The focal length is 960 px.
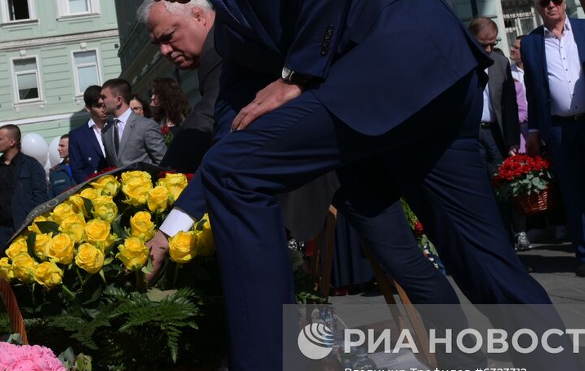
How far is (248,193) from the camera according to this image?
2.42 meters

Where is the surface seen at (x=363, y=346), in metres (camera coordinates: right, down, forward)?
(0.28, 0.64, 3.88)

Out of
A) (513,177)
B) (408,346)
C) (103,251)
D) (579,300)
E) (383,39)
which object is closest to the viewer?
(383,39)

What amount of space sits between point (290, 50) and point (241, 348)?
2.51 ft

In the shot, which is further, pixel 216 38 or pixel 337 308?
pixel 337 308

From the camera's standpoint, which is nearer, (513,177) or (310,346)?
(310,346)

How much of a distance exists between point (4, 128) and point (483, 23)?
508 cm

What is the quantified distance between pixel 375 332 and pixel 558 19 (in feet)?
10.3

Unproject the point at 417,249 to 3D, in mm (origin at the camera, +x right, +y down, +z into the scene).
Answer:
(394, 199, 3049)

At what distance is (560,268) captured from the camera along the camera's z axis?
7.29 metres

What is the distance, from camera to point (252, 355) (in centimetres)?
244

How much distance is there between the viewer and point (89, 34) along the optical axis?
141ft

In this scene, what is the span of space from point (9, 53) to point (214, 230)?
1694 inches

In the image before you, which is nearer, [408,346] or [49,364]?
[49,364]

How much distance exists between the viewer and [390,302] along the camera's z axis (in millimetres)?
3579

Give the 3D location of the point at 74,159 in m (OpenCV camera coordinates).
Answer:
(-1.94, -0.23, 8.56)

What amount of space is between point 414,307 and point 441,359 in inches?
13.6

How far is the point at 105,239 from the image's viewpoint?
3.02 metres

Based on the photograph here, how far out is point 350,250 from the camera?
244 inches

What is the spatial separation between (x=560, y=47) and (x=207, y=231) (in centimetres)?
413

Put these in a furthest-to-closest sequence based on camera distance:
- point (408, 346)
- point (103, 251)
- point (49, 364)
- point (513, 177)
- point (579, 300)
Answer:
point (513, 177), point (579, 300), point (408, 346), point (103, 251), point (49, 364)

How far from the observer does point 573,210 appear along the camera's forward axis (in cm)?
675

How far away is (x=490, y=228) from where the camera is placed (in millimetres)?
2573
